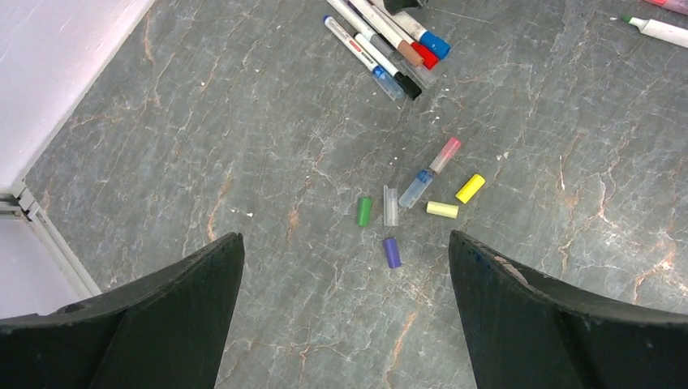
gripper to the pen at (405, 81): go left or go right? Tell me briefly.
Going by the photo, right.
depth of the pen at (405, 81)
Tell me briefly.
Maybe 37.2 centimetres.
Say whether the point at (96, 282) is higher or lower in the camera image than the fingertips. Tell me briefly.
The point at (96, 282) is lower in the camera image.
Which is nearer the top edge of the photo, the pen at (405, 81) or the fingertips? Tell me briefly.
The pen at (405, 81) is nearer the top of the photo than the fingertips.
